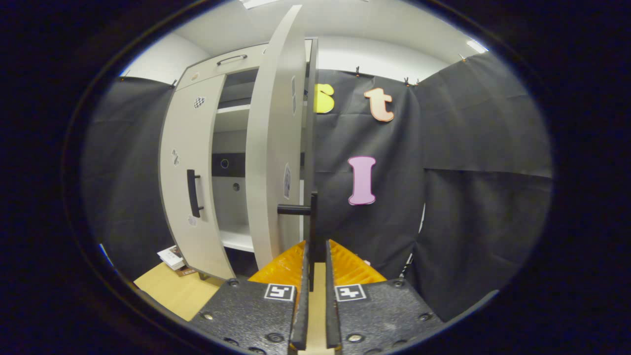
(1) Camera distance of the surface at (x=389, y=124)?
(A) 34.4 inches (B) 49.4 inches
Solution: A
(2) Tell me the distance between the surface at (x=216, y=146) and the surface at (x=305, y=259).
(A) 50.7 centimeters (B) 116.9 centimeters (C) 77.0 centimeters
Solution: C
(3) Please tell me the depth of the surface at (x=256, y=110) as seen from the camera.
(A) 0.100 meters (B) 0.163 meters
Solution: A
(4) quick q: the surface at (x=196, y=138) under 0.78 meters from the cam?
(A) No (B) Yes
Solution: B
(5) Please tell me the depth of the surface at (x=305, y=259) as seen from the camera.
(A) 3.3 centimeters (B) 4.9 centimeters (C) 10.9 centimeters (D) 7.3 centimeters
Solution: C
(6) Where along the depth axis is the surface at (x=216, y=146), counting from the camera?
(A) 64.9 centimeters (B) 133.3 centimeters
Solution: A
